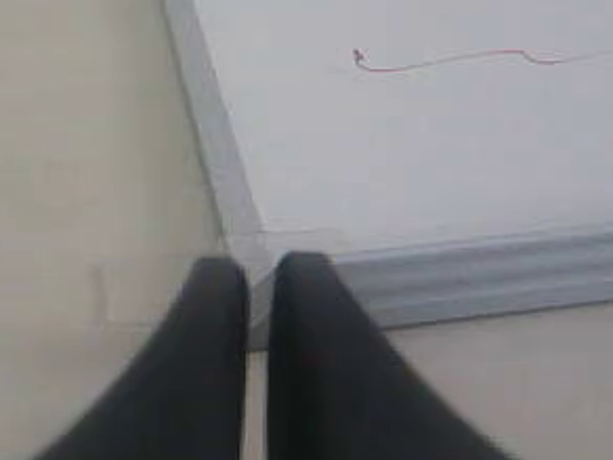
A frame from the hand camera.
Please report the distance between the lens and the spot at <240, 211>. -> 14.6 inches.
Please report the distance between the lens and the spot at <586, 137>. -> 16.4 inches.
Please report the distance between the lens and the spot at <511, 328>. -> 14.0 inches.
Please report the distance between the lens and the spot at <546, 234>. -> 13.8 inches.
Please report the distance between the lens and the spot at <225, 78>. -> 17.2 inches.
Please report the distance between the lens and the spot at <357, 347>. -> 3.8 inches.
